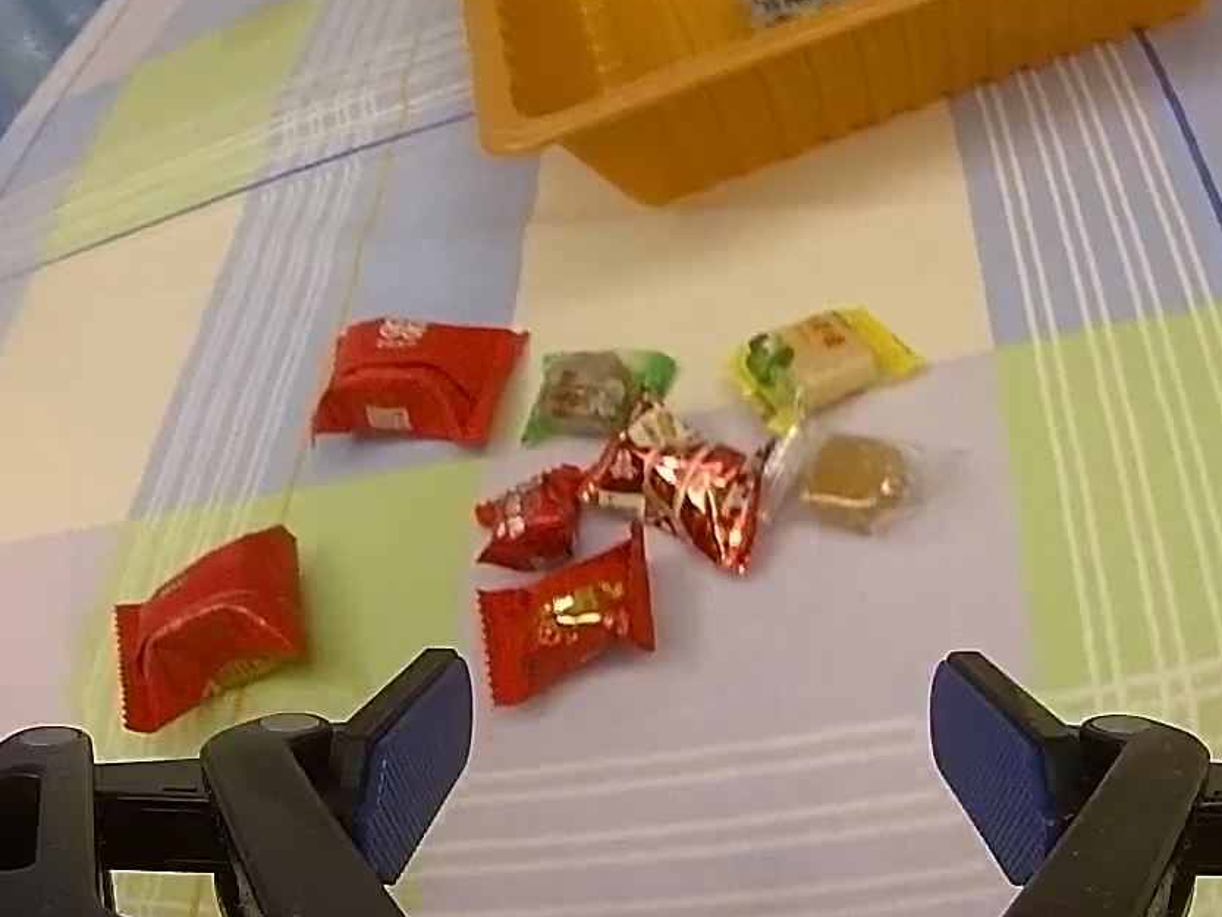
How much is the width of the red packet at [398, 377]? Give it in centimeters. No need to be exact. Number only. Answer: 3
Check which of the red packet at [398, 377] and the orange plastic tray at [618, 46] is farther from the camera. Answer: orange plastic tray
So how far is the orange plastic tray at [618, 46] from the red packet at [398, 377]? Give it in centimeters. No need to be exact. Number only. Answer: 18
